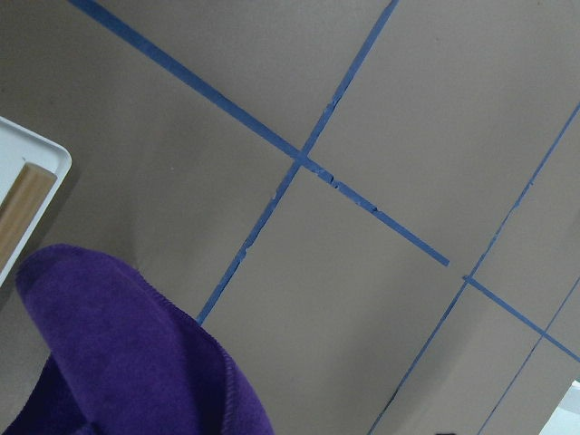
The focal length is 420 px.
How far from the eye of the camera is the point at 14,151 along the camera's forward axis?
28.2cm

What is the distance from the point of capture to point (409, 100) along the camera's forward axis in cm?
45.7

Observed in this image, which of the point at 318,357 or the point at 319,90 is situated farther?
the point at 318,357

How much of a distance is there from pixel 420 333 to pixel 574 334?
64.7 cm

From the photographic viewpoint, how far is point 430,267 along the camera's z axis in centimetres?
59.5

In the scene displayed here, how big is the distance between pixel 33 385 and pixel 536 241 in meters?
0.758

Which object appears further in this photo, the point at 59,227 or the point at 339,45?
the point at 339,45

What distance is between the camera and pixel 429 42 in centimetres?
44.3

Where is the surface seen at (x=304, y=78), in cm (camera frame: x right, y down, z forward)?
(1.3, -12.8, 38.0)

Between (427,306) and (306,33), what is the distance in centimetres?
43.5

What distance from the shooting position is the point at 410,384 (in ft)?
2.247

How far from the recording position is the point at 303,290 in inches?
18.77

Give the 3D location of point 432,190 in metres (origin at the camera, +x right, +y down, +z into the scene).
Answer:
(0.180, -0.037, 0.534)

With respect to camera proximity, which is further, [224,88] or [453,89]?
[453,89]

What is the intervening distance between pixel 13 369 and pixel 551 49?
27.80 inches

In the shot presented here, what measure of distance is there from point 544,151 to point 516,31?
0.712 ft

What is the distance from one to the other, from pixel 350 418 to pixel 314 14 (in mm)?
545

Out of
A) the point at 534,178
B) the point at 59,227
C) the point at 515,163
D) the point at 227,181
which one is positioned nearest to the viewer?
the point at 59,227

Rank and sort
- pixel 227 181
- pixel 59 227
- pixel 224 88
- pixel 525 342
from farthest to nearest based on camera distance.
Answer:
pixel 525 342 > pixel 227 181 > pixel 224 88 > pixel 59 227

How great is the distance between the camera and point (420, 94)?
464 mm

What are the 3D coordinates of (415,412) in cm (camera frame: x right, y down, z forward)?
(21.7, 33.5, 73.1)

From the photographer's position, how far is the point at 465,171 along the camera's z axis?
557 millimetres

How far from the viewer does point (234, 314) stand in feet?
1.432
